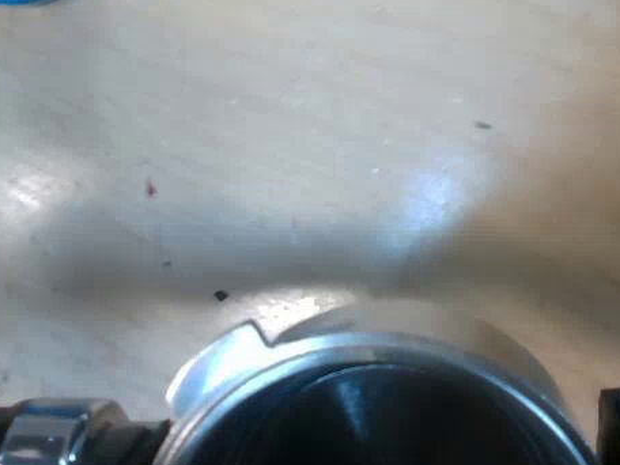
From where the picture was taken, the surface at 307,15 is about 241 mm away.
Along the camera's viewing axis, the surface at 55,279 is 272 mm out.
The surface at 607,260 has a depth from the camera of 225 mm.
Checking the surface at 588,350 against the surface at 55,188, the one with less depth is the surface at 588,350.
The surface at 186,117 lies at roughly 255 mm from the camera.
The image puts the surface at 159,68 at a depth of 255 mm.
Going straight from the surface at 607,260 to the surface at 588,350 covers 26 mm.
